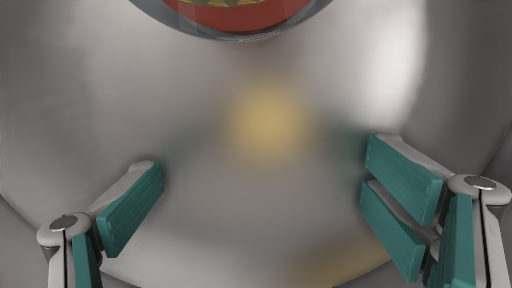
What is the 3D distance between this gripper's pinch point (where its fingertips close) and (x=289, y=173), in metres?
0.02

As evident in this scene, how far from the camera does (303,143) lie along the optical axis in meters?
0.13

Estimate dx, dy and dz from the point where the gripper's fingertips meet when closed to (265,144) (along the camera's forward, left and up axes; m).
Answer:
(0.000, -0.002, 0.018)

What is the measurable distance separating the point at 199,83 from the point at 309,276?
0.433ft

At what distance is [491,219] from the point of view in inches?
2.71

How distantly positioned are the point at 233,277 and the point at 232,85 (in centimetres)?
11.8

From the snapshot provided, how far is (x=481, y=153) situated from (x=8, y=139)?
0.24 metres

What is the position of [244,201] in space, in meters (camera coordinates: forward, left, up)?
(0.142, 0.006, -0.032)

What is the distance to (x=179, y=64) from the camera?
4.57 inches

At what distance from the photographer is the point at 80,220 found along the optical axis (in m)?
0.09

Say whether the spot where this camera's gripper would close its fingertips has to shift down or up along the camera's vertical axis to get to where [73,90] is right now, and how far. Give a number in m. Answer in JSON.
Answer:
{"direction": "up", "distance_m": 0.043}

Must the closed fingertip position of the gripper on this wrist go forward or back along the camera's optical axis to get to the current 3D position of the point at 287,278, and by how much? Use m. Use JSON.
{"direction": "forward", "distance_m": 0.032}

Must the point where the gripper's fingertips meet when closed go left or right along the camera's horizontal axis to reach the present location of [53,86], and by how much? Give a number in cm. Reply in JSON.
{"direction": "left", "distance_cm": 9.7}

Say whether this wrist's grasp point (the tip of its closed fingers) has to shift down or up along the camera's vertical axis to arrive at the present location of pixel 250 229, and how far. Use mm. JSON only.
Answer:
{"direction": "down", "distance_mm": 31}

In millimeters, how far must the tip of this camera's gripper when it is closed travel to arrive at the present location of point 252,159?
12

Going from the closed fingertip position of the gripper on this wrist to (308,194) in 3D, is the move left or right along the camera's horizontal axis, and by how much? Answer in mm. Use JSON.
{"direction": "right", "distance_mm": 25}

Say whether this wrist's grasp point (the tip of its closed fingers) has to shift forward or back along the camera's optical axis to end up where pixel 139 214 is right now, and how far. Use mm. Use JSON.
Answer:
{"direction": "back", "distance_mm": 18}

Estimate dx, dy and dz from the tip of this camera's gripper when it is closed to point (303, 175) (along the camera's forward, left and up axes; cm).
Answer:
(0.6, -2.2, 0.2)

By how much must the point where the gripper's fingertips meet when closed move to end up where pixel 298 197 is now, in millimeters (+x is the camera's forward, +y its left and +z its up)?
(11, -20, -11)

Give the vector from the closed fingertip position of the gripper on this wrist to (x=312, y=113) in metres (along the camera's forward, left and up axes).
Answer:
(-0.006, -0.024, 0.033)
